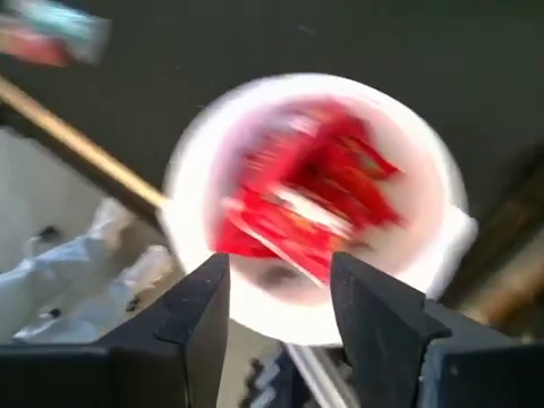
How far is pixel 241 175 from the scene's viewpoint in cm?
21.9

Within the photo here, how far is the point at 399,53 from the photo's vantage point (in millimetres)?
272

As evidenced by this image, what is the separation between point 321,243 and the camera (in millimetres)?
229

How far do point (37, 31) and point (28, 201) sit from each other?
124.1cm

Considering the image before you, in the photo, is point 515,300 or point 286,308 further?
point 515,300

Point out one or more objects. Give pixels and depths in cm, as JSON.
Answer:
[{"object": "white basket", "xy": [414, 125], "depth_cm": 17.4}]

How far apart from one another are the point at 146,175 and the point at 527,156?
305 millimetres

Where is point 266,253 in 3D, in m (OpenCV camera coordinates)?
(-0.004, 0.032, 0.240)

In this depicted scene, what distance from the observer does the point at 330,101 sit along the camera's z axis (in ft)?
0.61

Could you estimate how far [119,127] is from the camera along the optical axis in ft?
1.03

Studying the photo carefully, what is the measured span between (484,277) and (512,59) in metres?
0.17

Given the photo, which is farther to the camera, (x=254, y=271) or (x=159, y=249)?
(x=159, y=249)

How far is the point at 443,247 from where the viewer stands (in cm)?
19.3

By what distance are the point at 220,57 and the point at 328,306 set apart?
20.3 centimetres

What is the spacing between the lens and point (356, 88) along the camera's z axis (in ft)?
0.58

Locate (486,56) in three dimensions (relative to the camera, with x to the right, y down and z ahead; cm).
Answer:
(15.0, -10.4, 26.6)

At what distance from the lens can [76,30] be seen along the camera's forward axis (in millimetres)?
293

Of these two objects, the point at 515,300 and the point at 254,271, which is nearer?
the point at 254,271
